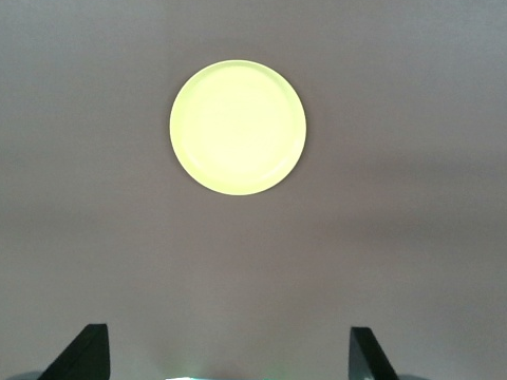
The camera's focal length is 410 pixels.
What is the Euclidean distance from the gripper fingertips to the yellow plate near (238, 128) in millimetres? 427
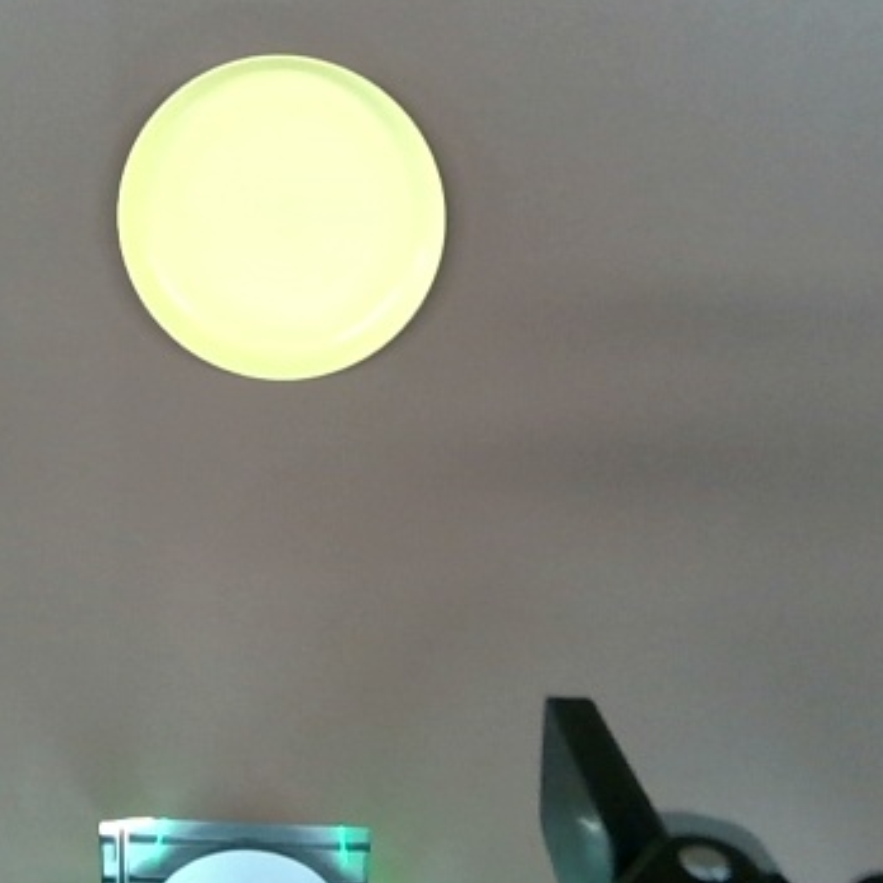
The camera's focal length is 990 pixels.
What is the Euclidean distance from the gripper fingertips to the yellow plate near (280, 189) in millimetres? 428
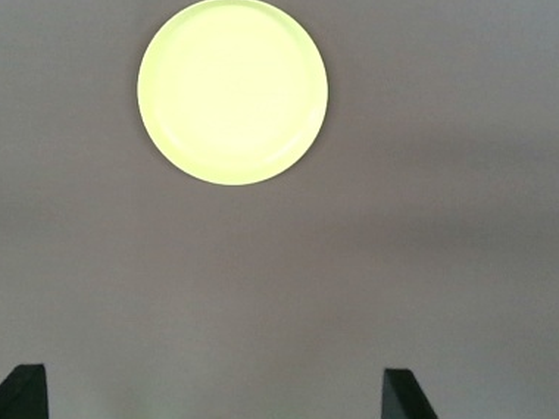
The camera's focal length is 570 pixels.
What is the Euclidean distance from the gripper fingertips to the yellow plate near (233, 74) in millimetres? 428
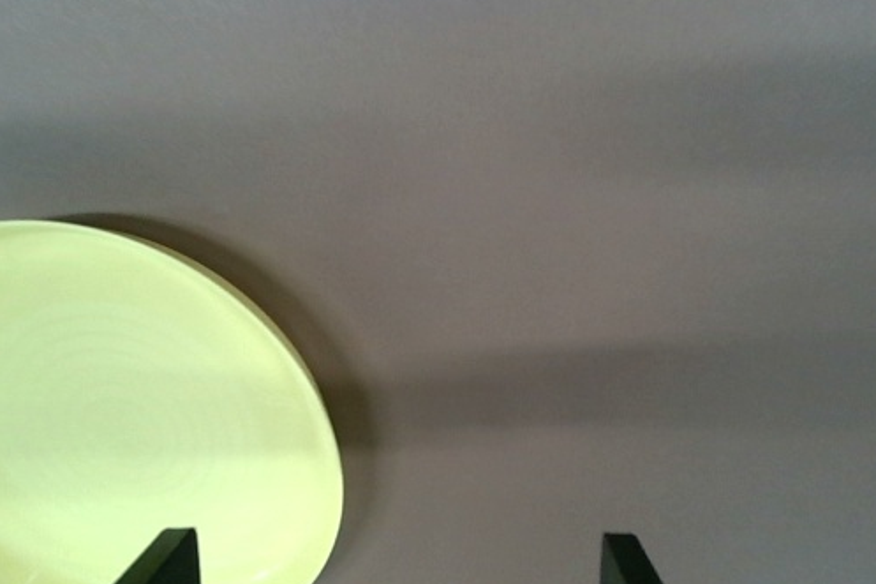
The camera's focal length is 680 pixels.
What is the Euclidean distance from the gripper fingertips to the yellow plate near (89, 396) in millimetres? 155
